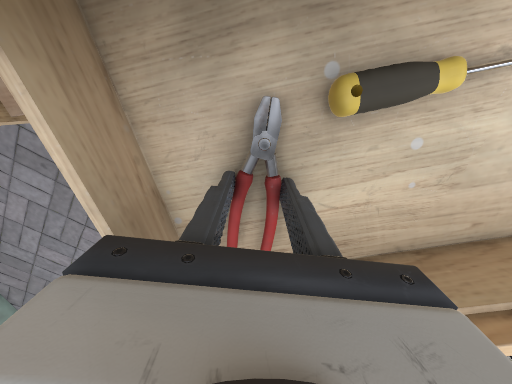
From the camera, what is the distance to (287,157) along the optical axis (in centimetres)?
20.3

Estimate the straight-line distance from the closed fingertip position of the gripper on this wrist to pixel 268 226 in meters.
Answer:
0.05

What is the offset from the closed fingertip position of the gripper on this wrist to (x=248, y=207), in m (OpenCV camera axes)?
(-0.011, 0.026, 0.019)

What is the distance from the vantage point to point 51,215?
107.3 cm

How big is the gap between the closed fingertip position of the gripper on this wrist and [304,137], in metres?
0.07

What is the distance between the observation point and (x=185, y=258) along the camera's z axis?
0.07 m

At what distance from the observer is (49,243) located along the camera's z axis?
1150 mm

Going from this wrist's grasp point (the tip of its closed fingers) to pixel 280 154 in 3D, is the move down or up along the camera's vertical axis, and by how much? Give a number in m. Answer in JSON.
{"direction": "up", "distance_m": 0.031}

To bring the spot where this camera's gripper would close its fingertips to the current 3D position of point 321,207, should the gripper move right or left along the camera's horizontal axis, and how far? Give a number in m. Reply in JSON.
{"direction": "right", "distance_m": 0.075}

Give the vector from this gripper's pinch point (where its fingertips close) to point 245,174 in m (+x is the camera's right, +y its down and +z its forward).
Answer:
(-0.012, -0.009, -0.019)

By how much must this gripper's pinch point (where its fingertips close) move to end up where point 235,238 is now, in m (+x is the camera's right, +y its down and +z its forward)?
(-0.025, 0.061, 0.014)

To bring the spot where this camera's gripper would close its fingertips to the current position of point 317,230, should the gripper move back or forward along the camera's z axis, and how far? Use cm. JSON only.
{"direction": "back", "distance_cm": 9.1}

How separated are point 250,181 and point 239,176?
0.01 m

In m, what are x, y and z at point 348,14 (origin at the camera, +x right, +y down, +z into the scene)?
(0.074, -0.142, 0.155)

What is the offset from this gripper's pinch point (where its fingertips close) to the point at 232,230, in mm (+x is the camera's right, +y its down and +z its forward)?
(-28, 51, 9)

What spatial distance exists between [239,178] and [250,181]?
0.01 metres

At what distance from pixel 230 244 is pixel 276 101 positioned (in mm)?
158

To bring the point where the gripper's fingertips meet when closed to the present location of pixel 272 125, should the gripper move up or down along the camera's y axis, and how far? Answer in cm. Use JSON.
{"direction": "up", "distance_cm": 5.1}

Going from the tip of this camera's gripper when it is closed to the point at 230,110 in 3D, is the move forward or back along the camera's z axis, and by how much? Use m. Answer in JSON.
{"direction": "back", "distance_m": 0.023}

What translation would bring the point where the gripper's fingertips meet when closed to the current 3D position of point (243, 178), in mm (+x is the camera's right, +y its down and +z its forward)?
(-14, -5, -18)
